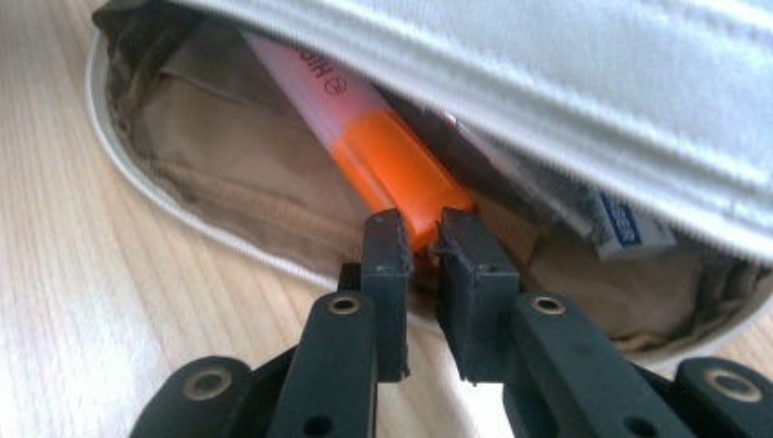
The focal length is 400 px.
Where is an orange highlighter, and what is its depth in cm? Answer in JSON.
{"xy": [401, 179], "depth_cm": 9.9}
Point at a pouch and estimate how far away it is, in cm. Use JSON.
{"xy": [597, 104], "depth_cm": 6.9}
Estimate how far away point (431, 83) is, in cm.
7.9
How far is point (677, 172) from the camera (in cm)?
6.9
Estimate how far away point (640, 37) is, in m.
0.067
